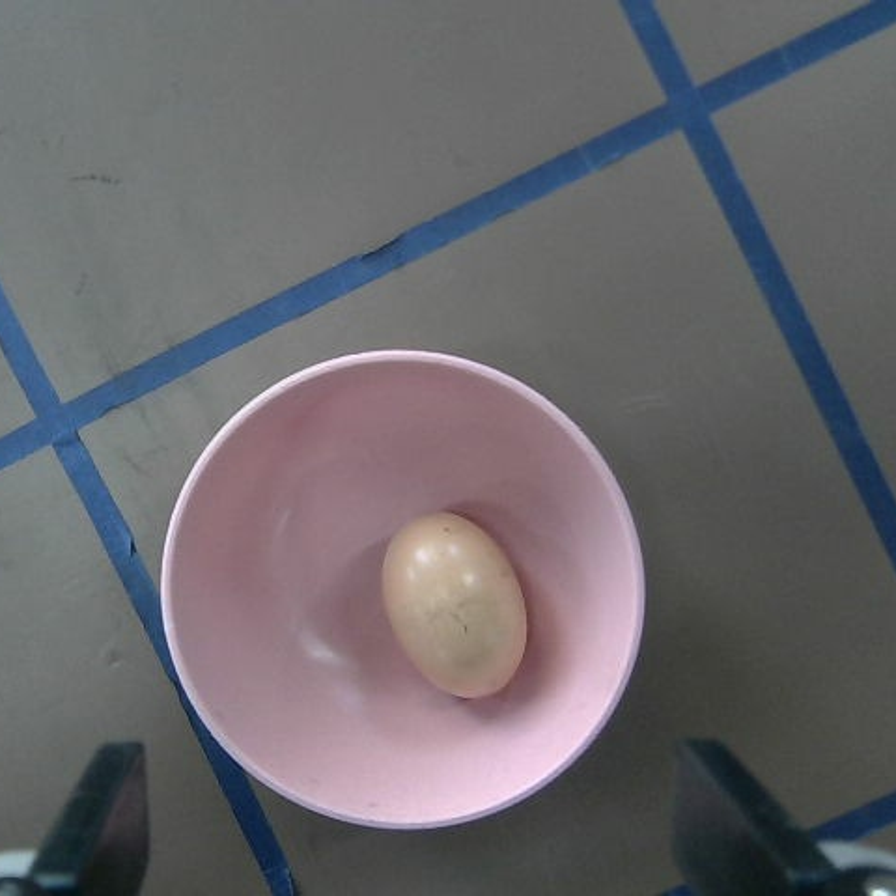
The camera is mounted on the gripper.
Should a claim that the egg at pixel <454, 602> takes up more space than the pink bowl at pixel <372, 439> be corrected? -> yes
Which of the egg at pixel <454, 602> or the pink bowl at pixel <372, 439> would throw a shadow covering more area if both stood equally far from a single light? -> the pink bowl
